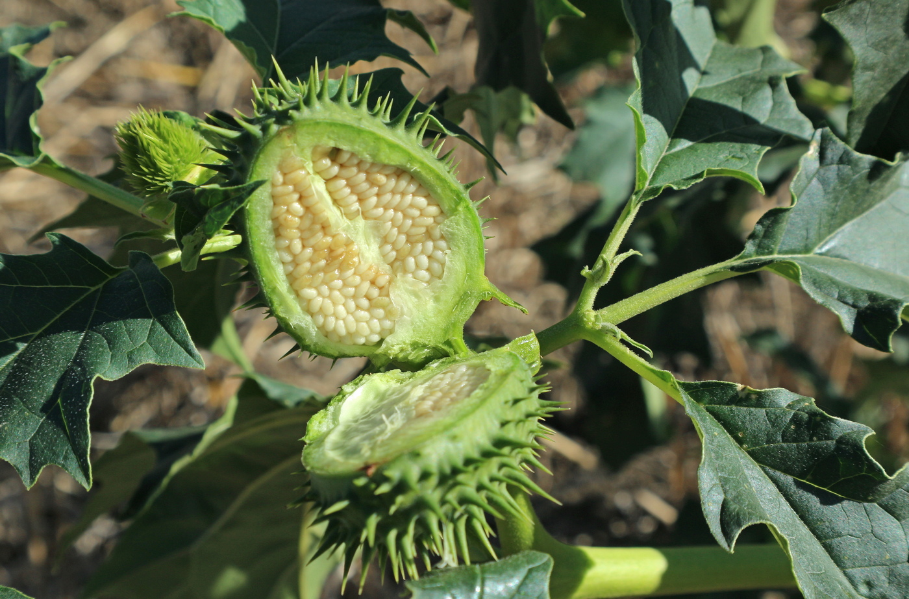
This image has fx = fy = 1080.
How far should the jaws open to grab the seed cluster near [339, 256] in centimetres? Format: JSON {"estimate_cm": 2.4}
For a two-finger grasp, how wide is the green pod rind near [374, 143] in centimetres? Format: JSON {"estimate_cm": 3.2}
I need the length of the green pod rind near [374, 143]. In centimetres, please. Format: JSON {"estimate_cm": 4.5}
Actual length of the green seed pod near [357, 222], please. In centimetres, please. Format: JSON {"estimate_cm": 4.6}
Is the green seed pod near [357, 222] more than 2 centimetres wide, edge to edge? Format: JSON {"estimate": true}
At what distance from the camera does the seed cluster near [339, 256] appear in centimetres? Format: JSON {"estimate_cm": 15.9}
